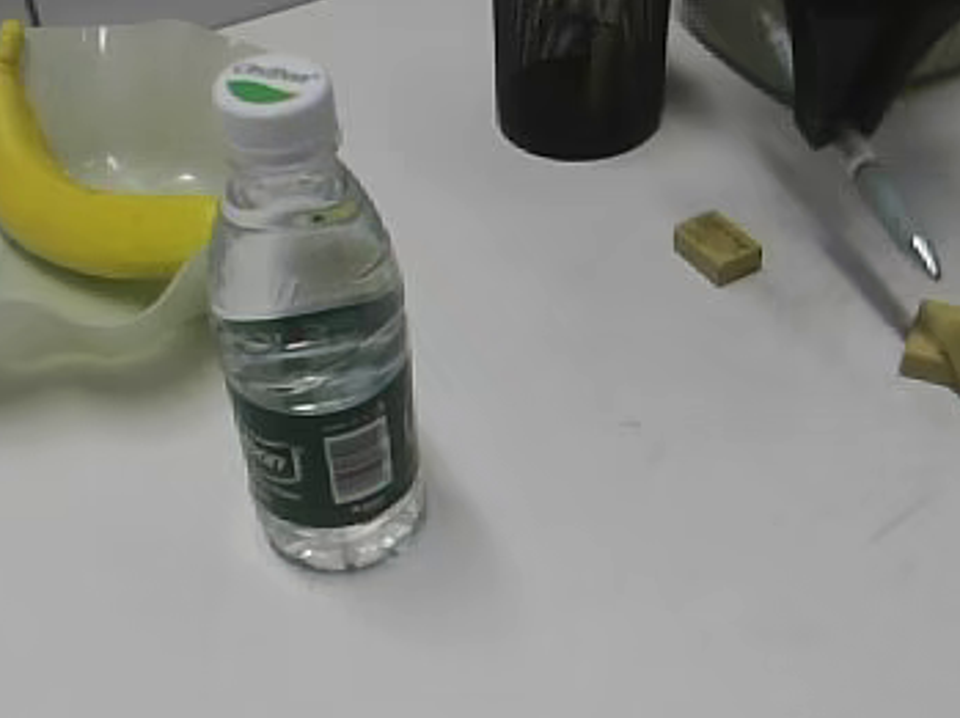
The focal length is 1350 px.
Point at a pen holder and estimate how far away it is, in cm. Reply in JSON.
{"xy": [581, 9], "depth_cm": 56.1}
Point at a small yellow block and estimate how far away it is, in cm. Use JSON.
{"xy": [724, 251], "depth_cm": 54.1}
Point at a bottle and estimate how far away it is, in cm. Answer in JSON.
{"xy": [301, 265], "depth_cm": 37.1}
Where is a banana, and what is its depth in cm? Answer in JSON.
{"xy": [105, 235], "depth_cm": 53.6}
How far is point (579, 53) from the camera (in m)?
0.58
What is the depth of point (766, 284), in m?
0.54
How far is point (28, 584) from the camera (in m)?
0.46
